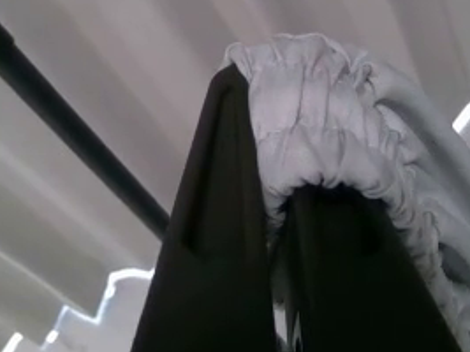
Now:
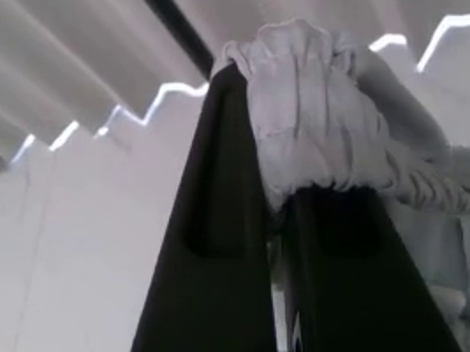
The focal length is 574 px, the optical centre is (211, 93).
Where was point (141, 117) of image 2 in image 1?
[93, 314]
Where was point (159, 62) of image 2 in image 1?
[106, 250]
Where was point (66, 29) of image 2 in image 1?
[1, 231]
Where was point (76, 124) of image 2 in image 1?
[19, 336]
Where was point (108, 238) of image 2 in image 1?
out of view
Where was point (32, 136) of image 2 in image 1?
out of view
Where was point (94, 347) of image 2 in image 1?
out of view
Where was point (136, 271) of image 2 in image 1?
out of view
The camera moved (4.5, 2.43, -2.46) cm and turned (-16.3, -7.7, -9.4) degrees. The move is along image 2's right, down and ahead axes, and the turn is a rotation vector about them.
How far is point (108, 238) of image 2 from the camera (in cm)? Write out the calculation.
Same point in image 1: out of view, so can't triangulate
Depth ≈ 155.0 cm
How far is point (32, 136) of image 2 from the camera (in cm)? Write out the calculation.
Same point in image 1: out of view, so can't triangulate
Depth ≈ 184.6 cm
